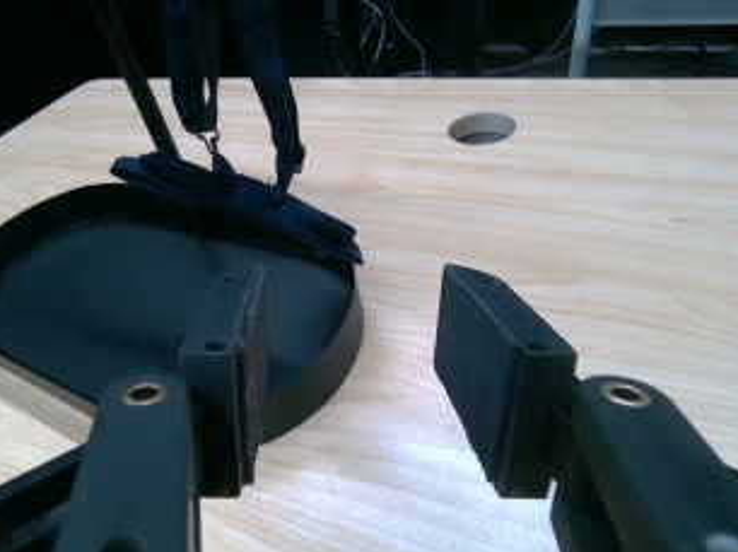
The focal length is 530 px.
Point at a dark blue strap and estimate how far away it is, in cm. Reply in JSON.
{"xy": [162, 174], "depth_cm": 21.8}
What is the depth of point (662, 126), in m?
0.349
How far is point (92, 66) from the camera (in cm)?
140.5
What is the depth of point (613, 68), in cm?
167.7
